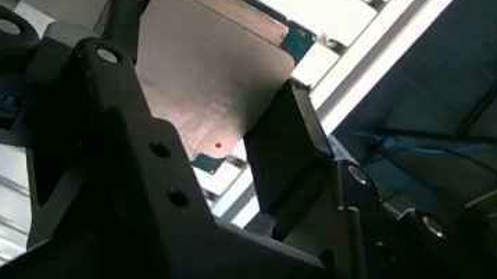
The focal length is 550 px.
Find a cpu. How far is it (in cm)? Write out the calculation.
Pixel: (225, 70)
Edge pixels: (140, 20), (263, 110)
Size in pixels = √((263 - 140)² + (110 - 20)²) = 152 px
Actual size ≈ 4.2 cm
Distance = focal length · actual size / size in pixels = 550 · 4.2 / 152 = 15.2 cm
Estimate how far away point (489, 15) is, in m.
1.25
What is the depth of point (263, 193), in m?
0.14
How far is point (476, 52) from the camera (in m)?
1.29
